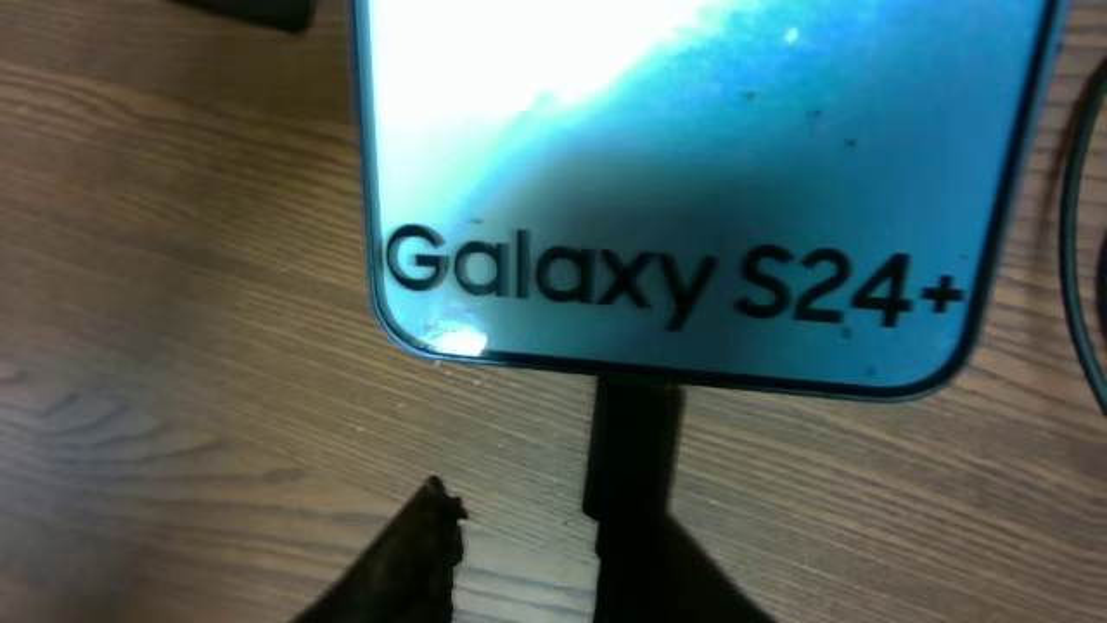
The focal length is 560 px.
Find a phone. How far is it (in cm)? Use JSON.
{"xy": [694, 182], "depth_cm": 6.4}
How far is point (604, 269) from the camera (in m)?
0.07
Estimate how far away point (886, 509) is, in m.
0.22
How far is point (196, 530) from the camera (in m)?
0.29
